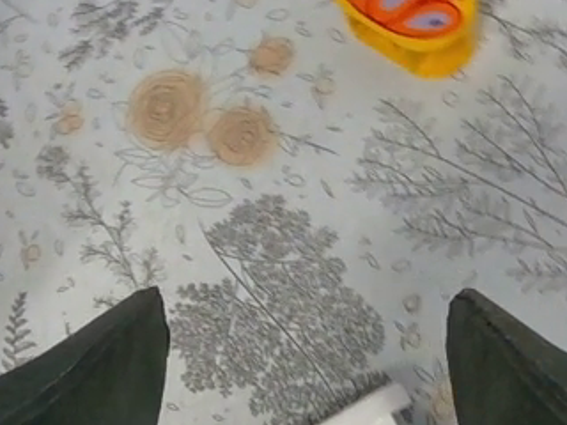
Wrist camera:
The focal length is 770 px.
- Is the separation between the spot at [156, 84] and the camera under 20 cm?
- No
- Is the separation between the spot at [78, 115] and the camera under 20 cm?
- No
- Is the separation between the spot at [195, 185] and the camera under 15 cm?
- No
